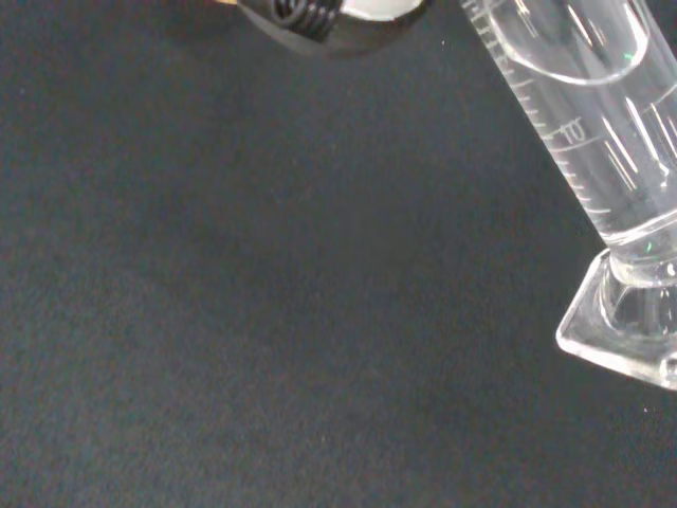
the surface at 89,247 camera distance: 255 millimeters.
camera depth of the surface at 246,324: 238 millimeters.
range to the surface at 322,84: 254 millimeters.
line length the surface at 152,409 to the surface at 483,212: 140 millimeters.
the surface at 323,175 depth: 246 millimeters.
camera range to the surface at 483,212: 233 millimeters.
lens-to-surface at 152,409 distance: 237 millimeters.
